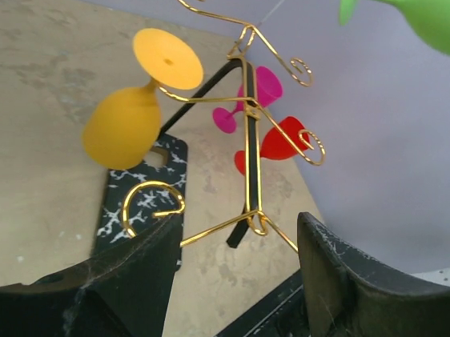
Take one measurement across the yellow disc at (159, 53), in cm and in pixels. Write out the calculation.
Physical size ≈ 7.4 cm
Edge pixels: (135, 35), (199, 83)
Size in the image = √((199 − 135)² + (83 − 35)²) = 80 px
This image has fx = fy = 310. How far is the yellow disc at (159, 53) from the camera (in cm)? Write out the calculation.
Distance from the camera = focal length × physical size ÷ size in the image = 310 × 7.4 ÷ 80 = 28.7 cm
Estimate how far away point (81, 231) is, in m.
0.45
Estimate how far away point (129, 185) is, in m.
0.51
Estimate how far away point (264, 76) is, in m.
0.70
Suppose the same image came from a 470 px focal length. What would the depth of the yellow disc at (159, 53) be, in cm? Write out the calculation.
Distance from the camera = focal length × physical size ÷ size in the image = 470 × 7.4 ÷ 80 = 43.5 cm
